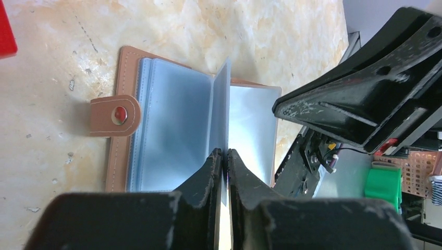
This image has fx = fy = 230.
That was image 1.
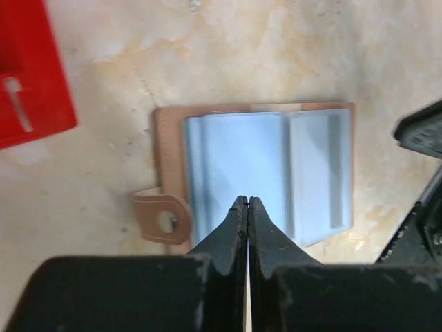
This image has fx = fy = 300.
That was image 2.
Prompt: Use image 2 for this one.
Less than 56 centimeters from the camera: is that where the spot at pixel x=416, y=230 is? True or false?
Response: true

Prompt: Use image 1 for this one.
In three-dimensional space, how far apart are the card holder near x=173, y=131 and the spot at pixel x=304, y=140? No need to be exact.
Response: A string stretched from the card holder near x=173, y=131 to the spot at pixel x=304, y=140 would measure 25 centimeters.

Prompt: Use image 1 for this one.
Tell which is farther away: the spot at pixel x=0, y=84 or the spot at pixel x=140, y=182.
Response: Measured from the camera, the farther of the spot at pixel x=0, y=84 and the spot at pixel x=140, y=182 is the spot at pixel x=140, y=182.

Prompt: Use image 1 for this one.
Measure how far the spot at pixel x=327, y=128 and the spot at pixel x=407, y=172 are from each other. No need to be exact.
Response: The actual distance between the spot at pixel x=327, y=128 and the spot at pixel x=407, y=172 is close to 73 centimeters.

